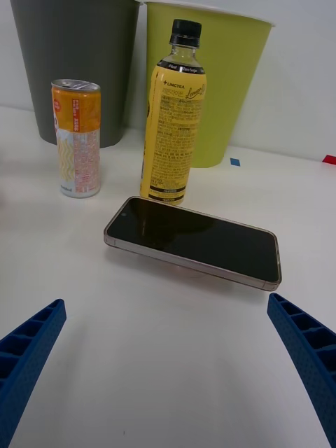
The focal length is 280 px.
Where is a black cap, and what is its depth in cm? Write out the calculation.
Position in the image: (185, 32)
Edges: (172, 31), (199, 35)
Apparent span = sqrt((199 - 172)**2 + (35 - 31)**2) = 27 px
Real span ~ 2.8 cm
Depth = focal length * real span / apparent span = 280 * 2.8 / 27 = 29.0 cm
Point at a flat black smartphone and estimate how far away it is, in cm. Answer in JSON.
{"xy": [193, 240], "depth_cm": 26.0}
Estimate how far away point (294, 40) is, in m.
0.514
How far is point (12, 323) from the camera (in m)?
0.206
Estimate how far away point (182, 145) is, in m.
0.322
